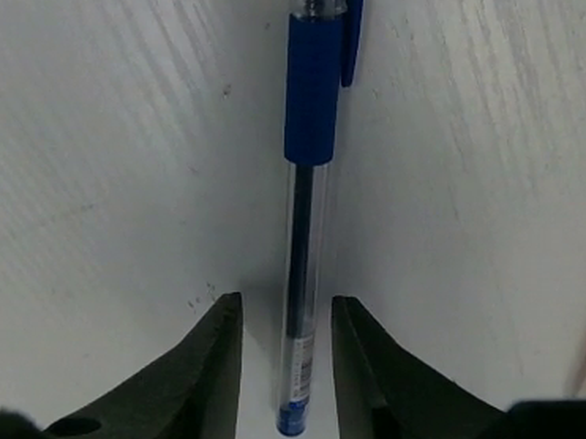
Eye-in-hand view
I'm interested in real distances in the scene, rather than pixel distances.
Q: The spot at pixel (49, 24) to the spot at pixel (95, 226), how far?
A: It comes to 4.7 centimeters.
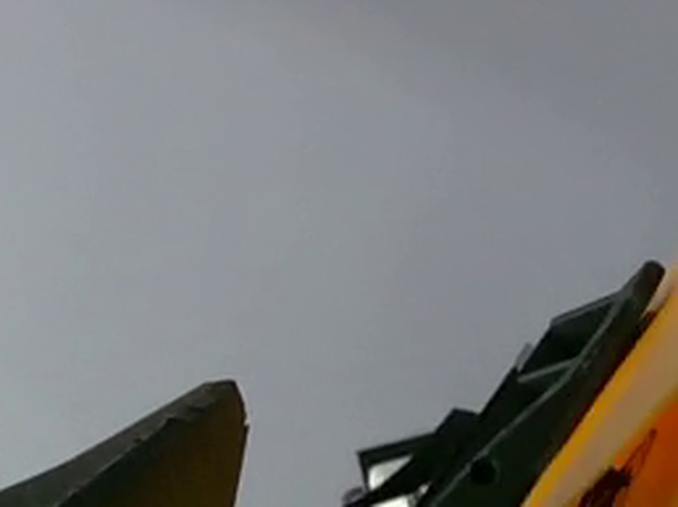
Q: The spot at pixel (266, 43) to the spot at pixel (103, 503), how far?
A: It comes to 74.9 centimeters.
